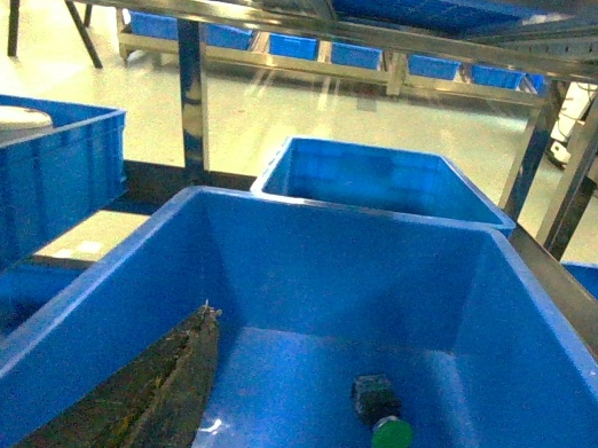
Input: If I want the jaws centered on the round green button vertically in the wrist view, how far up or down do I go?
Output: 0.30 m down
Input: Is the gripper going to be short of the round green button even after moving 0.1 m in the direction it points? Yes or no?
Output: yes
